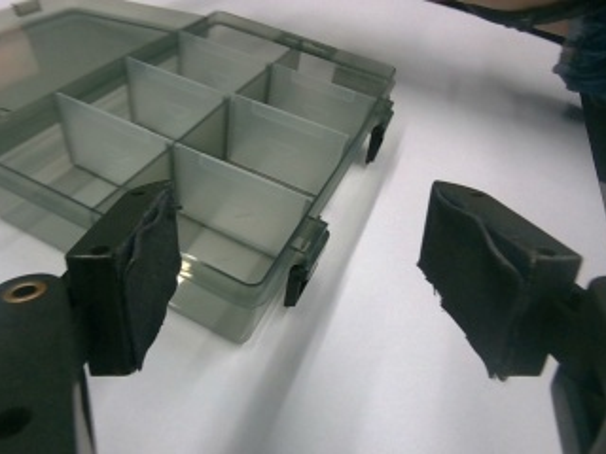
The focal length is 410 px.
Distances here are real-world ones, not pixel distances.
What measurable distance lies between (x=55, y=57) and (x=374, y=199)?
238 mm

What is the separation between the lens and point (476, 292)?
0.087 metres

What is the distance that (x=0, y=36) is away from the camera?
275 mm

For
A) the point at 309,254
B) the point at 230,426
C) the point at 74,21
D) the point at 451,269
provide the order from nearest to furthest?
the point at 451,269, the point at 230,426, the point at 309,254, the point at 74,21

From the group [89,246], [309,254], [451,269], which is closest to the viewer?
[89,246]

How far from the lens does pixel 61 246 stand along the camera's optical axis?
16.2 centimetres

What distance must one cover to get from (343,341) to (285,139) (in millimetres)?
101

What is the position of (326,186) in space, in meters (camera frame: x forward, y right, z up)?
(0.161, 0.009, 0.016)

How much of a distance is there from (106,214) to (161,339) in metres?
0.078

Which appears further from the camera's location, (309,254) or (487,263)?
(309,254)

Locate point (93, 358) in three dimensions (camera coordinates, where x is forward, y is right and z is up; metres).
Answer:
(0.075, -0.040, -0.025)

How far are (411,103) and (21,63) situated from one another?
0.280 meters

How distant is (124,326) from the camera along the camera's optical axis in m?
0.075

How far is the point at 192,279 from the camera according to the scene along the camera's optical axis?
0.413 feet

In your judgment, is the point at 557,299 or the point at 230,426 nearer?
the point at 557,299

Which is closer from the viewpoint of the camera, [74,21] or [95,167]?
[95,167]

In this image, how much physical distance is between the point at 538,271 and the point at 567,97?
0.399 meters

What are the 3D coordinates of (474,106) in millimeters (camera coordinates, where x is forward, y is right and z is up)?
(341, 137, 97)

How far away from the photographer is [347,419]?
14.4 cm

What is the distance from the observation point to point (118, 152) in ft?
0.600

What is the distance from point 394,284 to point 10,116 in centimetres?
17.8

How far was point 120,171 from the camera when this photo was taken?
0.191 meters

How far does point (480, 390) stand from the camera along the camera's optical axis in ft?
0.537
